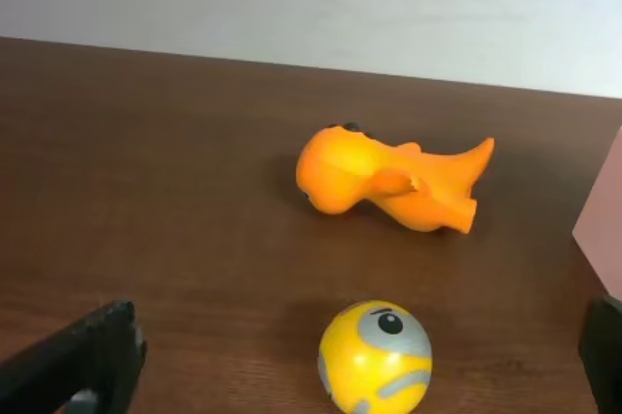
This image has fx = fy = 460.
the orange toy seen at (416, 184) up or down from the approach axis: Down.
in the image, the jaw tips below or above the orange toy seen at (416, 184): Below.
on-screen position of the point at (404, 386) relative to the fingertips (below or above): Below.
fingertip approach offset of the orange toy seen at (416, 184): 213 mm.
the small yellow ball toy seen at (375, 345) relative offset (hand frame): Right 5 mm, down 99 mm and forward 83 mm.
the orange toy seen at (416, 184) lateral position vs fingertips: Right 36 mm.
